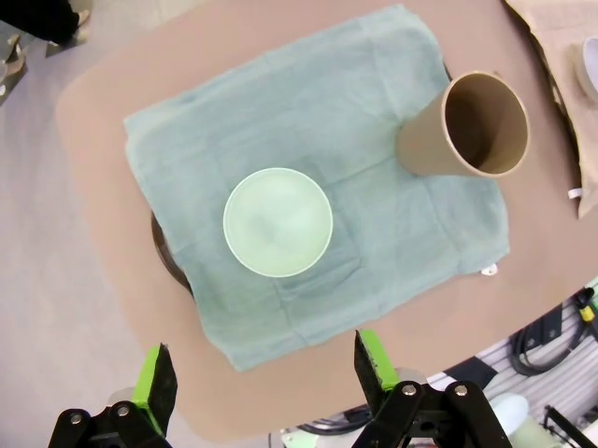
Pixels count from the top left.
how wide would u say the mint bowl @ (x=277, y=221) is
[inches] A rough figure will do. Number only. 5
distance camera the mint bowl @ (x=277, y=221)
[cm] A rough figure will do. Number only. 39
